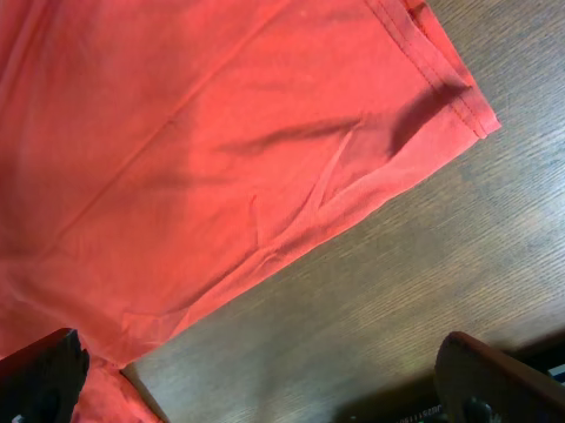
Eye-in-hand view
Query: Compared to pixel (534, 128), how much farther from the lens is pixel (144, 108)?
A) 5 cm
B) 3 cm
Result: A) 5 cm
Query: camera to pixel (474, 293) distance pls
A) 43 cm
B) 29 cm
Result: B) 29 cm
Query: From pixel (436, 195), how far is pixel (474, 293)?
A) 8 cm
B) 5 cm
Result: A) 8 cm
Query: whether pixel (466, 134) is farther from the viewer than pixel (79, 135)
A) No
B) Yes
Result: A) No
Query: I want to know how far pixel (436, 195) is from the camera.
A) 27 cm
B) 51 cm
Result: A) 27 cm
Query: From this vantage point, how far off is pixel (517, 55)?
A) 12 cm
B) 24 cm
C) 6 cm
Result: B) 24 cm
